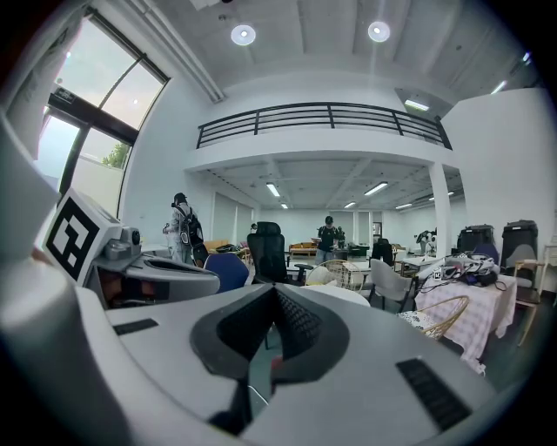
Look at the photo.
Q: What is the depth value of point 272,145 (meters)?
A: around 2.083 meters
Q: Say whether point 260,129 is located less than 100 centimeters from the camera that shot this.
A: no
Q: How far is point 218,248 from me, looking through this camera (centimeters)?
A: around 324.9 centimeters
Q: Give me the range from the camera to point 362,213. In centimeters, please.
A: around 507.4 centimeters
